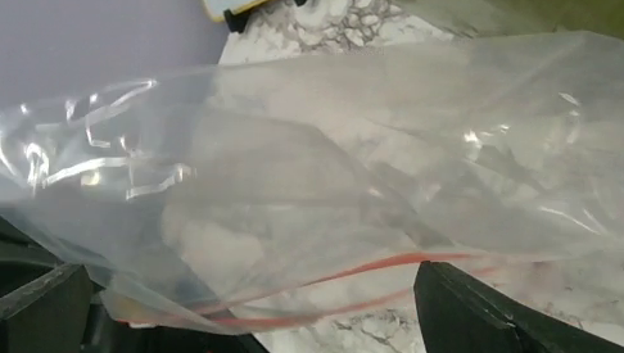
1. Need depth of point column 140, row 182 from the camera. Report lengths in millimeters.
About 249 mm.
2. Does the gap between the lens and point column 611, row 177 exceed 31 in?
no
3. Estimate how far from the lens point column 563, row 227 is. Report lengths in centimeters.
The camera is 33.4 cm from point column 563, row 227.
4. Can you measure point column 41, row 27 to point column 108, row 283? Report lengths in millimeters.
Roughly 575 mm.
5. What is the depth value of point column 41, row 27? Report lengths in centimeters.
About 71.1 cm.
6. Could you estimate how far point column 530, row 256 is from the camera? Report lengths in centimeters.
The camera is 34.2 cm from point column 530, row 256.
